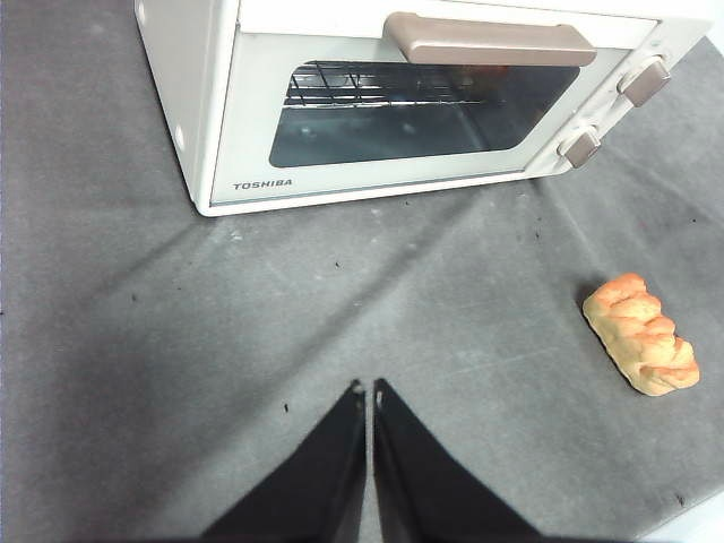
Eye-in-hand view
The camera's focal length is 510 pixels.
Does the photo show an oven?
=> Yes
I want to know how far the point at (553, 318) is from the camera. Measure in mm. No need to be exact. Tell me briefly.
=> Depth: 453 millimeters.
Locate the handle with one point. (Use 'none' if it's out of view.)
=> (492, 42)
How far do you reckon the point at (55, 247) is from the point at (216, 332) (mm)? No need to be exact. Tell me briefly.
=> Approximately 115 millimeters.
